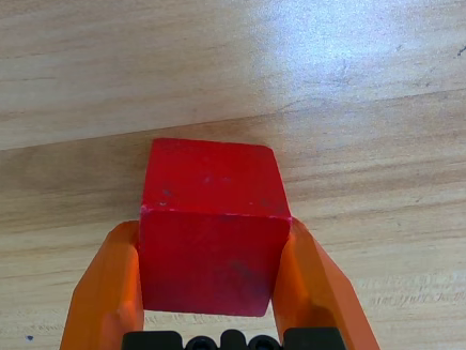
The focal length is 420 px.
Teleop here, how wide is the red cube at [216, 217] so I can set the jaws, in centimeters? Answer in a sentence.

A grasp on the red cube at [216, 217] requires a jaw opening of about 4.1 centimeters.

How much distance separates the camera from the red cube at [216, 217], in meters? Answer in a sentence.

The depth of the red cube at [216, 217] is 0.114 meters.

